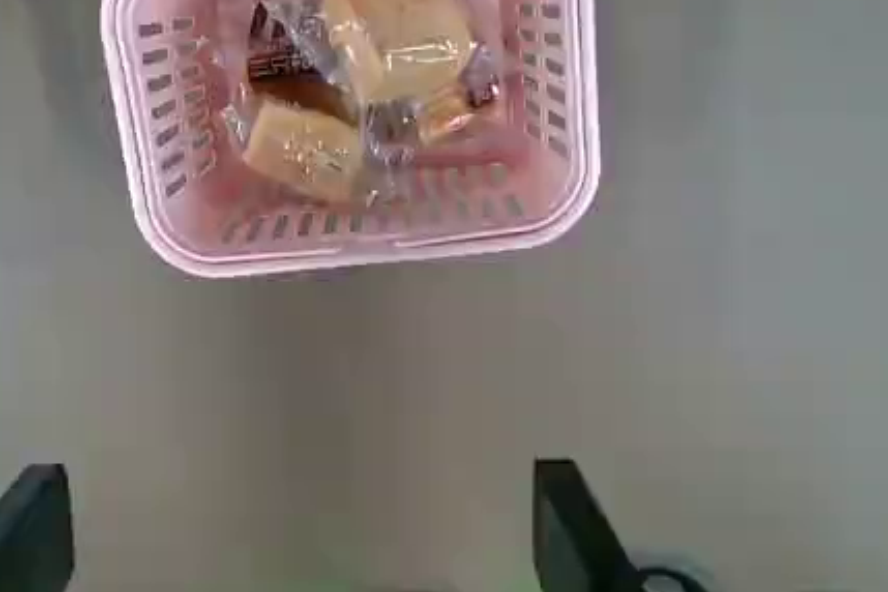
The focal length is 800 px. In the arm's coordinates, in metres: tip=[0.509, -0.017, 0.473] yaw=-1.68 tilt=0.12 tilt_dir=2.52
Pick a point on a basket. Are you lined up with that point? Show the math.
Basket: pixel (350, 249)
Going straight down, the gripper lands at: (378, 130)
Gap right in the picture ≈ -0.013 m
Gap up in the picture ≈ -0.055 m
Picture right, in the arm's axes = (cos(yaw), sin(yaw)) = (cos(-1.68), sin(-1.68)) = (-0.109, -0.994)
Picture up, in the arm's axes = (-sin(yaw), cos(yaw)) = (0.994, -0.109)
Move = gap right × picture right + gap up × picture up = -0.013 × (-0.109, -0.994) + (-0.055) × (0.994, -0.109) = (-0.053, 0.019) m
Goal = tip + move = (0.509, -0.017) + (-0.053, 0.019) = (0.456, 0.002) m
Distance to move = √((-0.053)² + 0.019²) = 0.056 m
Lined up (within 0.02 m)? 0.056 ≥ 0.02, so no
